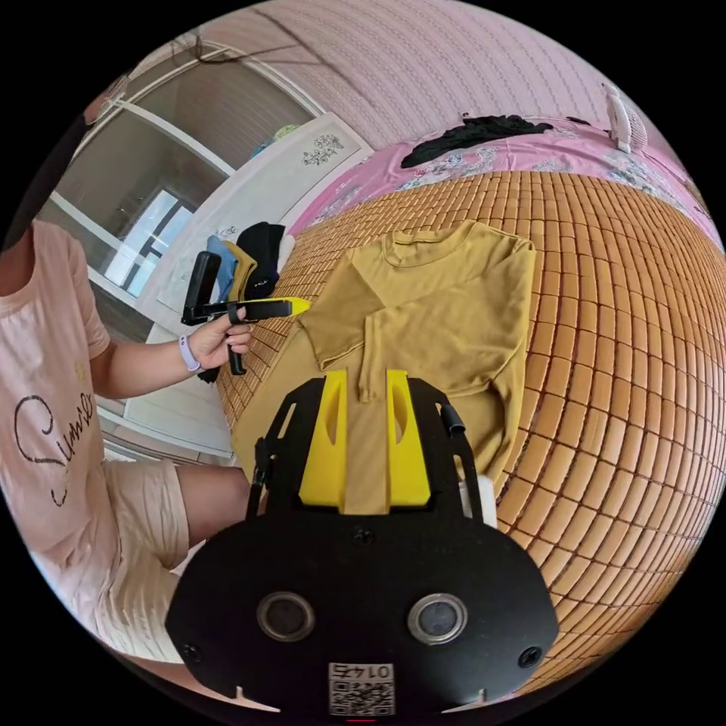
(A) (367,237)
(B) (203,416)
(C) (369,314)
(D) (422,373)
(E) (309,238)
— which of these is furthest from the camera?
(B) (203,416)

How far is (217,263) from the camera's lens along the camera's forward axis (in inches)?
9.94

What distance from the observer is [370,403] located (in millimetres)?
287

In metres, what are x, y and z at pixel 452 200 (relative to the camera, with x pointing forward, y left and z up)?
(0.375, -0.211, 0.396)

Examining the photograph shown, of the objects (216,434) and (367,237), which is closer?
(367,237)

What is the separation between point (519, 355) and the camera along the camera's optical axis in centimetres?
19.3

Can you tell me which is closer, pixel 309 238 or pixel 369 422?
pixel 369 422

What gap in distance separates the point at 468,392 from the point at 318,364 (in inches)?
10.53

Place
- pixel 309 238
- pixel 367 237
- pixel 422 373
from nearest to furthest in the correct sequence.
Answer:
pixel 422 373 → pixel 367 237 → pixel 309 238

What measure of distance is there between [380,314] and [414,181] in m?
0.60

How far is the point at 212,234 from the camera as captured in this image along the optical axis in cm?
88.9

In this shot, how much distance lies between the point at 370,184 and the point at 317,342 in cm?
88.0

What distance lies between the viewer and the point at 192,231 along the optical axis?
81.6 cm

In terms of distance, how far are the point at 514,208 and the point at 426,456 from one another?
18.24 inches

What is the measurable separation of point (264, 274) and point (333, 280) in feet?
1.32

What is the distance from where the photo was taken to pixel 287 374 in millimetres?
436

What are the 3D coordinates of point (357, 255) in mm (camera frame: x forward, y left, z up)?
(486, 13, 283)

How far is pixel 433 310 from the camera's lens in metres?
0.29

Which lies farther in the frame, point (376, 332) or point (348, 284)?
point (348, 284)

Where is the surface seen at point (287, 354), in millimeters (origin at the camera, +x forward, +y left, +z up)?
(469, 172, 35)

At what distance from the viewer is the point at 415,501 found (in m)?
0.06

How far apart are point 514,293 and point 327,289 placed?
40.0 cm

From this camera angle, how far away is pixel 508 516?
0.14 m
